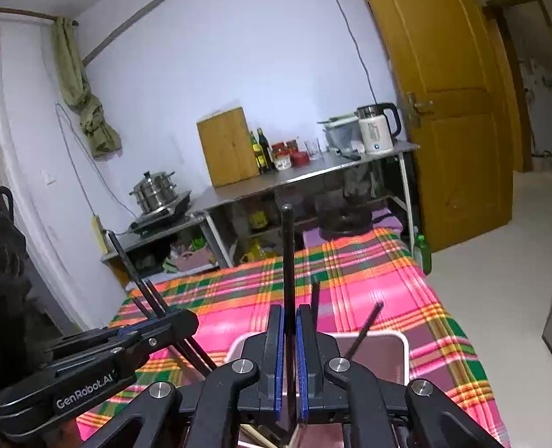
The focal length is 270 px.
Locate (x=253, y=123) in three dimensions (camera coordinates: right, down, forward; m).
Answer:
(-0.140, -0.612, 1.540)

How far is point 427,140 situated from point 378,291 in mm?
1159

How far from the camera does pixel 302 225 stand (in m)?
1.589

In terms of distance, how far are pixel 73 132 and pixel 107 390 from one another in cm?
181.3

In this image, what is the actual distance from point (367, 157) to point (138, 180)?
4.798 feet

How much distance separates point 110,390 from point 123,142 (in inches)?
74.01

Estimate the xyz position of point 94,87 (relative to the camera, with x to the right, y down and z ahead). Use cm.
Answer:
(-129.4, -100.5, 138.6)

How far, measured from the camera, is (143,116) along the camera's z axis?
4.954 feet

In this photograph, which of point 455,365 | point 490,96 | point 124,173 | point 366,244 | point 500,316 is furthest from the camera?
point 124,173

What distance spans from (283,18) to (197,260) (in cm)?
153.1

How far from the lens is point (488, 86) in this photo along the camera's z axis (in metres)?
1.054

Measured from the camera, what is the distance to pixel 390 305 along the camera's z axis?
366 mm

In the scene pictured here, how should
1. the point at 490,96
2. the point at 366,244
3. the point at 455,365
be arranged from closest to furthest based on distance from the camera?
the point at 455,365
the point at 366,244
the point at 490,96

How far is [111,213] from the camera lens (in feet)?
4.970

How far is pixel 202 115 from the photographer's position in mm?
1526

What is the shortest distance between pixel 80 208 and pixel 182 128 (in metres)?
0.793

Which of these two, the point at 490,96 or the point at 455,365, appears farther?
the point at 490,96

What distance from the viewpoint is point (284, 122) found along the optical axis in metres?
1.535

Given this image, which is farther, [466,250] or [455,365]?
[466,250]

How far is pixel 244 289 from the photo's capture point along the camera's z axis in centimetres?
54.8

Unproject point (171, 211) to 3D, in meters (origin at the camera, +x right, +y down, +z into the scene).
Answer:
(-0.538, -0.072, 1.298)

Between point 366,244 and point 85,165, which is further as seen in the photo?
point 85,165

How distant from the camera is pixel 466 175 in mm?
1267
